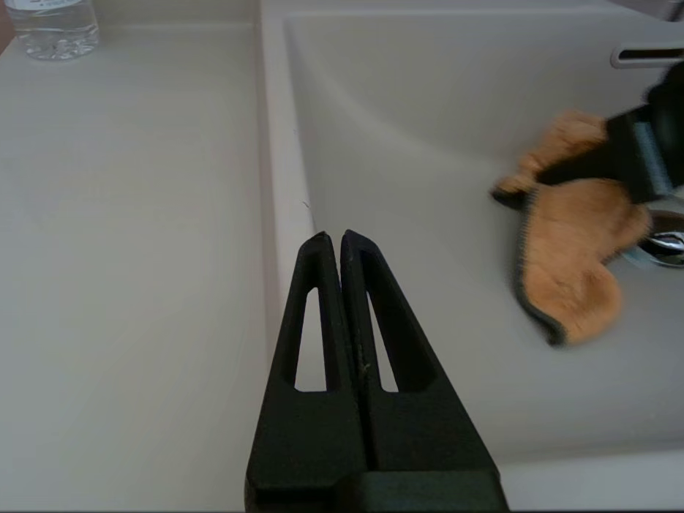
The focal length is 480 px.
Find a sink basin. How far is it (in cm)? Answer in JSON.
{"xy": [418, 86], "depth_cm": 37.7}
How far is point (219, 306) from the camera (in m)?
0.252
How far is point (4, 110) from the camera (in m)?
0.366
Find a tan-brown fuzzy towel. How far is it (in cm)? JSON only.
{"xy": [584, 222], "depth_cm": 30.7}
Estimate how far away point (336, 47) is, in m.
0.358
